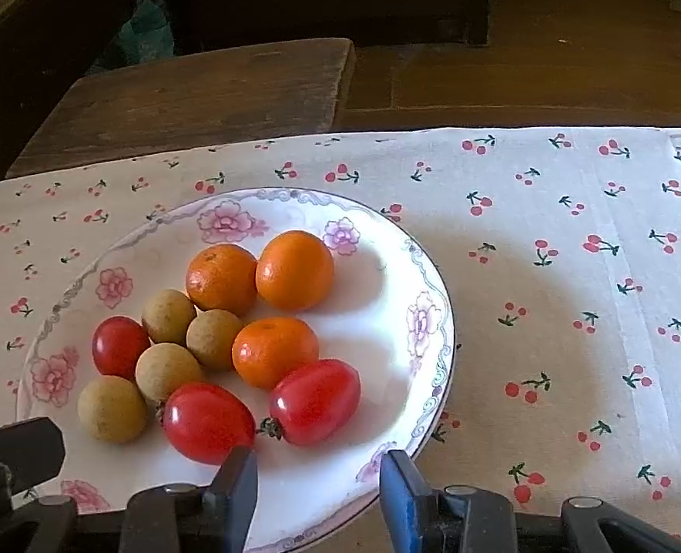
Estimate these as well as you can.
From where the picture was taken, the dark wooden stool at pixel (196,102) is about 42.1 centimeters away.
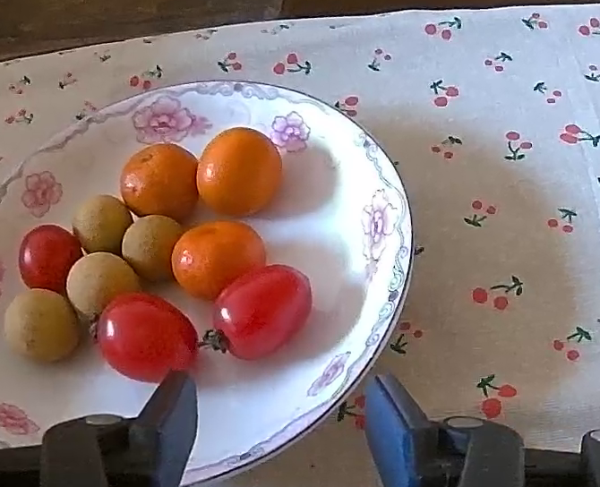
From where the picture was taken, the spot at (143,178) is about 25.9 centimeters away.
